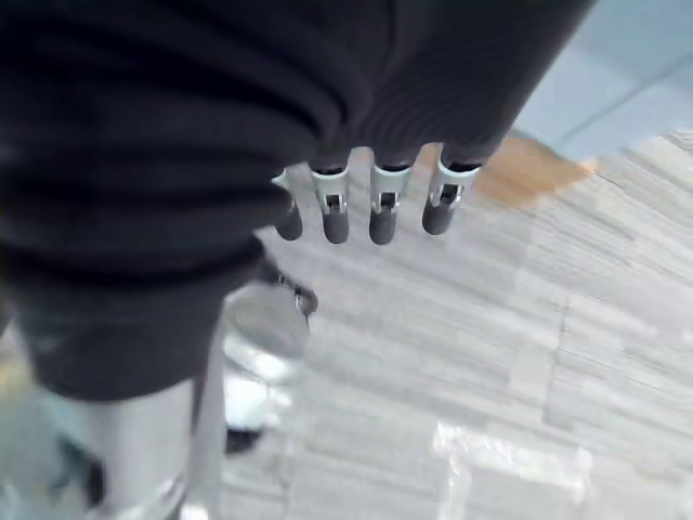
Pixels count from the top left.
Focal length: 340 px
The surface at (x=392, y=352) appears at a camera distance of 0.596 m.
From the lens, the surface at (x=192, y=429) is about 0.095 m away.
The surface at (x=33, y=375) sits 0.074 m from the camera.
